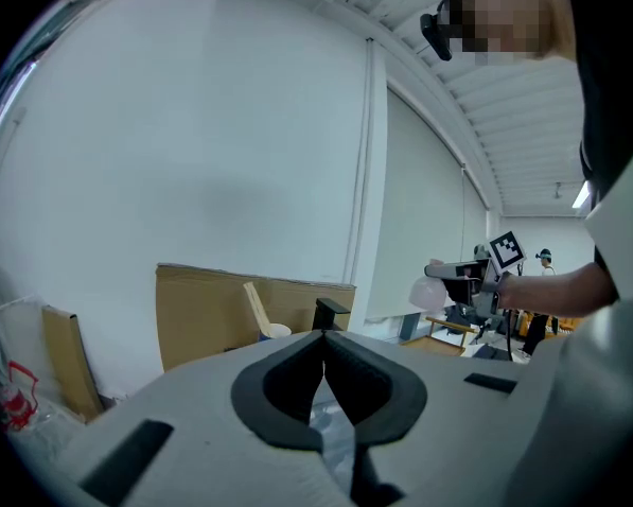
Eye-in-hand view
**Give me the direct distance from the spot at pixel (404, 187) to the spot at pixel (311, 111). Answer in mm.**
Approx. 793 mm.

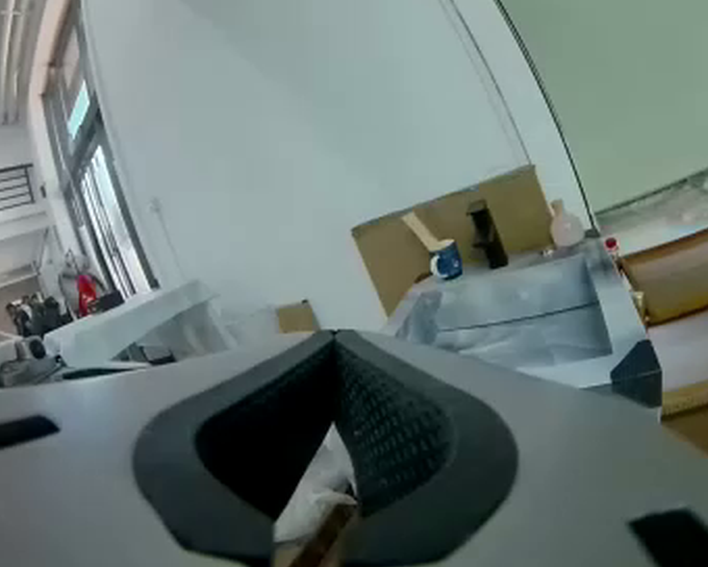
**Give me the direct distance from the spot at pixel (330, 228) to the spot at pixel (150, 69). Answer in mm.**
Approx. 1472 mm.

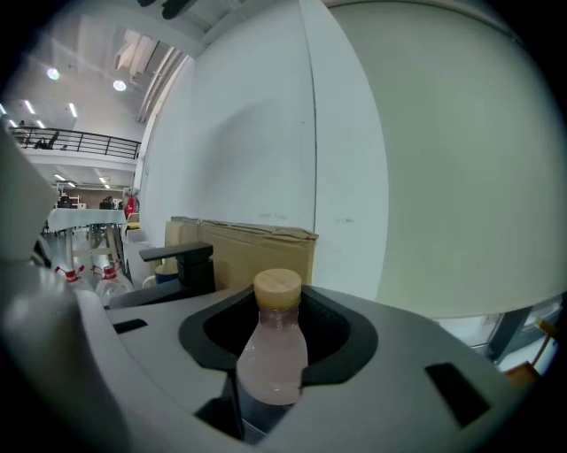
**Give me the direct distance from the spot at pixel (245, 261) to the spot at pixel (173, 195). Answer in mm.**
Approx. 574 mm.

